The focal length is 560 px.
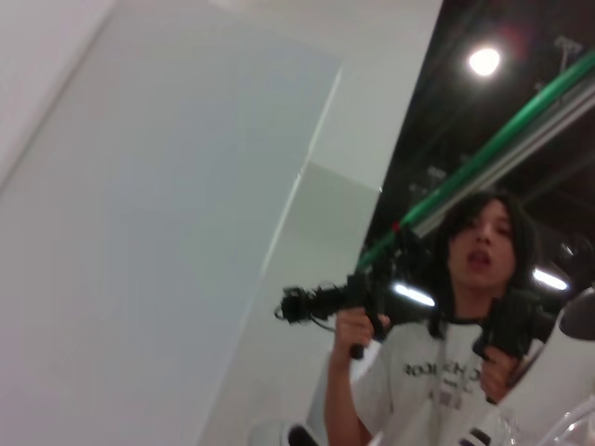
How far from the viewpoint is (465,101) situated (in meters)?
3.286

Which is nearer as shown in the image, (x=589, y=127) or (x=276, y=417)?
(x=276, y=417)

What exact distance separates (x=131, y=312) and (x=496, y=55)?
8.985ft

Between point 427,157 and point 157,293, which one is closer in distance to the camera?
point 157,293

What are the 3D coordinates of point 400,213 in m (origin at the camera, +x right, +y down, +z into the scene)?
(0.840, -0.090, 4.373)

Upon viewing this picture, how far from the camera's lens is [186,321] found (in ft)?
2.547

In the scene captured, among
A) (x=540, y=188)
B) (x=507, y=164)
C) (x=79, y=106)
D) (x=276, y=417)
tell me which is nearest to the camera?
(x=79, y=106)

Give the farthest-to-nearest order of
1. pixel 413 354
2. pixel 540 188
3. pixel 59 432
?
pixel 540 188 > pixel 413 354 > pixel 59 432

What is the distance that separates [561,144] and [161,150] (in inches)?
116.32

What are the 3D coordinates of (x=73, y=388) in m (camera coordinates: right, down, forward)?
(-0.270, 0.204, 0.711)

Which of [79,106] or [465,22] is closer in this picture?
[79,106]

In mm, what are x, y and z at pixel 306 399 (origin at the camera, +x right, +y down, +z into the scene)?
(48, 556, 1811)

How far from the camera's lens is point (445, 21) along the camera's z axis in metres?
2.957

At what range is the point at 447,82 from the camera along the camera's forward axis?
3265mm

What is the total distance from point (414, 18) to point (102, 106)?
1716 mm

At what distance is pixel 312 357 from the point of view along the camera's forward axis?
184.4 centimetres

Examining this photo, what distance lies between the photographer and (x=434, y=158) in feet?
12.529

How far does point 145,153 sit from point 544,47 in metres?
2.592

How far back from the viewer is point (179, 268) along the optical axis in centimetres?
79.2

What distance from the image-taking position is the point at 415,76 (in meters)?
2.155

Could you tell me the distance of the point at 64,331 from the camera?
726 mm

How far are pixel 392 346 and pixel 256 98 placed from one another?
54.9 centimetres

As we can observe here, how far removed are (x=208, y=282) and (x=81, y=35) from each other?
1.298 ft
